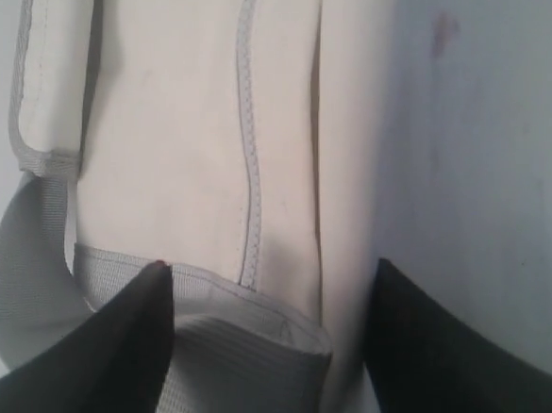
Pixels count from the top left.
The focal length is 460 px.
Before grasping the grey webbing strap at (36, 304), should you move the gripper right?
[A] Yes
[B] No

[B] No

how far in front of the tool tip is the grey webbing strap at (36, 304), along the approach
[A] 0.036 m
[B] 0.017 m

[B] 0.017 m

